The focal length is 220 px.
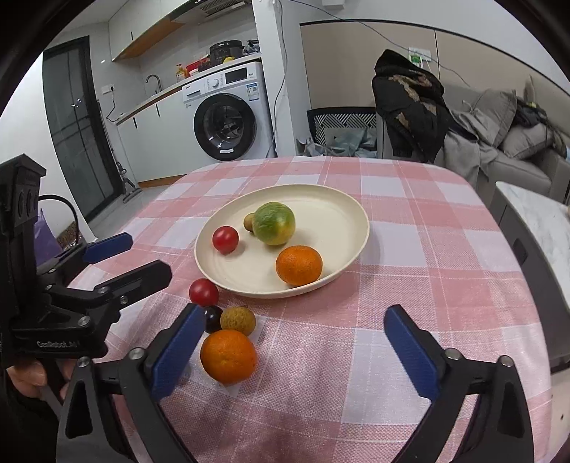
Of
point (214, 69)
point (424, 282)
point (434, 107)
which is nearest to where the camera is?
point (424, 282)

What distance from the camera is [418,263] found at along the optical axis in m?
0.206

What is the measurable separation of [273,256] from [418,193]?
26.2 cm

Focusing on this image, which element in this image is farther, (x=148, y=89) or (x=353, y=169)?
(x=148, y=89)

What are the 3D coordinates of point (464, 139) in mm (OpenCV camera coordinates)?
(877, -480, 755)

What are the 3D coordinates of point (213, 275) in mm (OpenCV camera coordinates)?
(-77, 46, 224)

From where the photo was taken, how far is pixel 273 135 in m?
1.497

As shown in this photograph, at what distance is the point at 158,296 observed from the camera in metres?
0.229

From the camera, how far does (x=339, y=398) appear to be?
4.72 inches

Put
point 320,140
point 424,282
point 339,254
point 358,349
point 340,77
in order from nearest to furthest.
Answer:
1. point 358,349
2. point 424,282
3. point 339,254
4. point 340,77
5. point 320,140

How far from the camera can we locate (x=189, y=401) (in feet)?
0.416

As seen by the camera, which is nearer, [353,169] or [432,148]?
[353,169]

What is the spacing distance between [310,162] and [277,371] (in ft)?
1.465

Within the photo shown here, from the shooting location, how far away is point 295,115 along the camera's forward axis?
1.446 meters

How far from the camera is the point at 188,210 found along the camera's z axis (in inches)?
15.34

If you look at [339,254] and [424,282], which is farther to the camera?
[339,254]

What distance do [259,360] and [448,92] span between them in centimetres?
192.6

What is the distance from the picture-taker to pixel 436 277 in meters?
0.186

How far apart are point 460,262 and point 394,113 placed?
90.9cm

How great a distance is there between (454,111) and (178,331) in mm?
1493

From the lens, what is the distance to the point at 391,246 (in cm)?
23.5

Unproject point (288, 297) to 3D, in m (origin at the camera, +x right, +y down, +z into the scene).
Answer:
(0.003, 0.063, 0.205)

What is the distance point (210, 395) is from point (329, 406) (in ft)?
0.306
